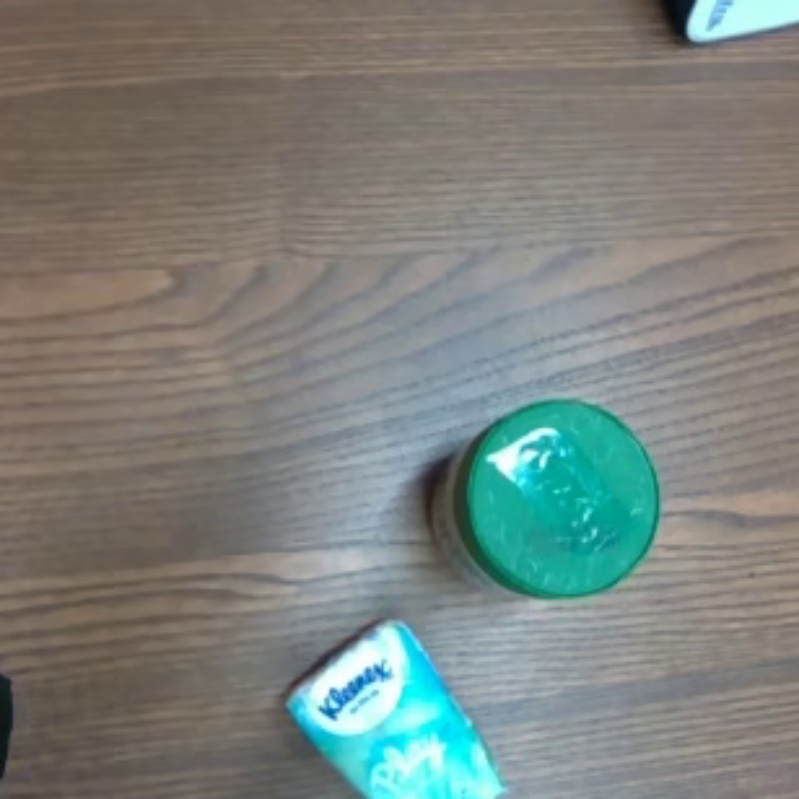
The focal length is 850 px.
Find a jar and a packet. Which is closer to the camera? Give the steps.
Jar: at (546, 491), depth ≈ 27.2 cm
Packet: at (380, 717), depth ≈ 30.1 cm
Comparison: 27.2 < 30.1
Closer to the camera: jar
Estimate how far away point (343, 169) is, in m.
0.38
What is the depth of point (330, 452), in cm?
35.0
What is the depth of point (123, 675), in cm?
32.1
